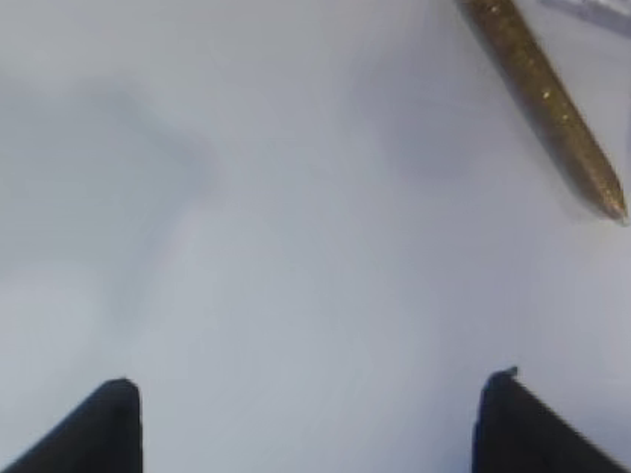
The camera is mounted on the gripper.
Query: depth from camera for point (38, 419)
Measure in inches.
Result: approximately 10.0 in
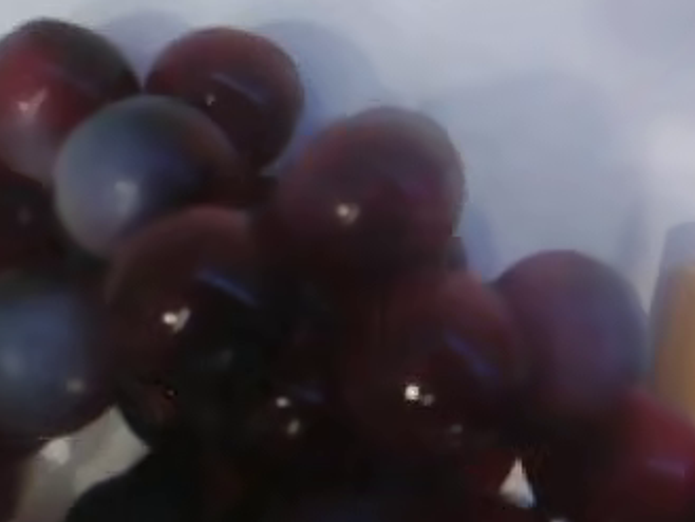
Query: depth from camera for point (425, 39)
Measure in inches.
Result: approximately 5.7 in
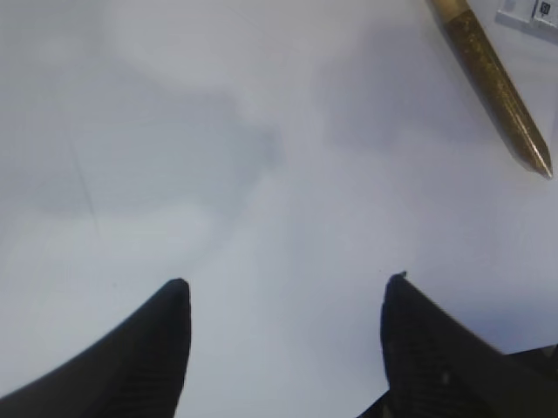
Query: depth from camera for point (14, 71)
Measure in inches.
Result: approximately 8.5 in
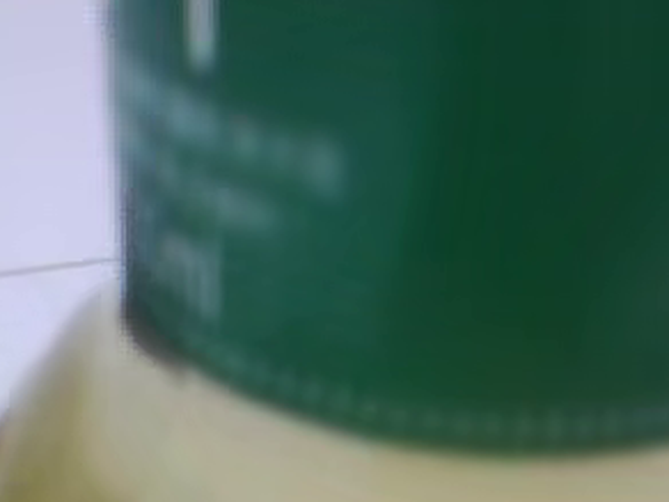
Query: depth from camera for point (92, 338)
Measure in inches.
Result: approximately 12.3 in
